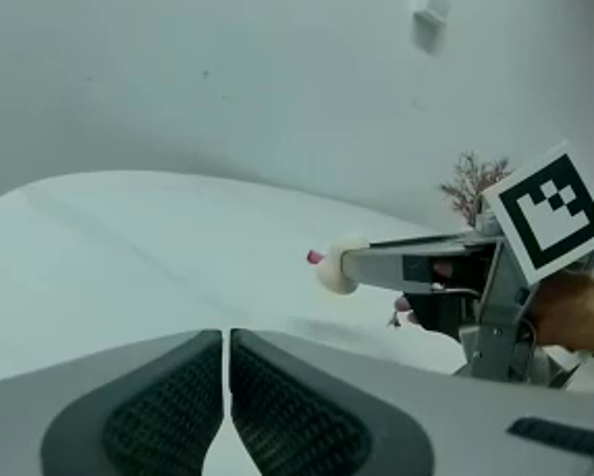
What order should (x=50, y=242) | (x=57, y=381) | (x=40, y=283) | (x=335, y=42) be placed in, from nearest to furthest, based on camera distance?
(x=57, y=381)
(x=40, y=283)
(x=50, y=242)
(x=335, y=42)

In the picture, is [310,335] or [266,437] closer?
[266,437]

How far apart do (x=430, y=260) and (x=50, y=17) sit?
30.71 inches

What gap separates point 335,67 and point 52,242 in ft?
2.361

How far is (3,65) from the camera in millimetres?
418

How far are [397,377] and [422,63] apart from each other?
3.141 feet

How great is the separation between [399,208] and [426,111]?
0.309 m

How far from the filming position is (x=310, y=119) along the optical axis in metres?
0.757

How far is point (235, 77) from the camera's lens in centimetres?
64.0

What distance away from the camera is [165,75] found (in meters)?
0.577

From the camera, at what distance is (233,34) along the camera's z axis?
59.1 centimetres

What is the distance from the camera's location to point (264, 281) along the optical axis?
0.386 m

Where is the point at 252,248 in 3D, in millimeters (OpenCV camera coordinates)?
(-63, 16, 448)

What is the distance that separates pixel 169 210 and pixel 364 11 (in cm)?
69.0

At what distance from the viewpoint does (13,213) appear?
274 millimetres

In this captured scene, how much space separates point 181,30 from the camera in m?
0.545

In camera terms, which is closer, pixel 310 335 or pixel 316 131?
pixel 310 335

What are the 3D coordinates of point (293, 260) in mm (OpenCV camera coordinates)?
(-4, 33, 464)

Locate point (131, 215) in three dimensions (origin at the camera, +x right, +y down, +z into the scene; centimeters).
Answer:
(-22.6, -2.6, 39.3)

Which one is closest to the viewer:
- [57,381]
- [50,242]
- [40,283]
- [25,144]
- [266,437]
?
[57,381]

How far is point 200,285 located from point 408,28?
0.852 meters

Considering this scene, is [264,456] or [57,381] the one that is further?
[264,456]

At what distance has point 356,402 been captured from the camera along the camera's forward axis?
6.9 cm
